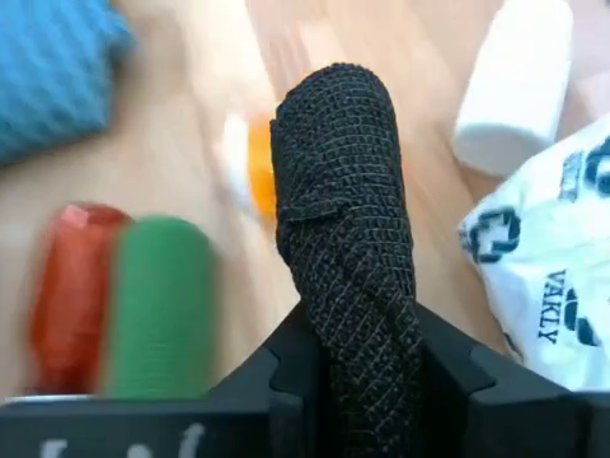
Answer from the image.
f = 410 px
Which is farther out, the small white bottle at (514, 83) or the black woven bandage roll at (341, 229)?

small white bottle

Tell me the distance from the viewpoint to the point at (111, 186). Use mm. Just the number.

244

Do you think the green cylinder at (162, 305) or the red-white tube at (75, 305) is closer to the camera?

green cylinder

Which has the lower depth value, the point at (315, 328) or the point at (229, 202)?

point at (315, 328)

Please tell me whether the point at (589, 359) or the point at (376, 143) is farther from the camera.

point at (589, 359)

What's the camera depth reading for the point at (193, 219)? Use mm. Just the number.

221

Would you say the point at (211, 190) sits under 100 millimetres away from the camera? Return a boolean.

False

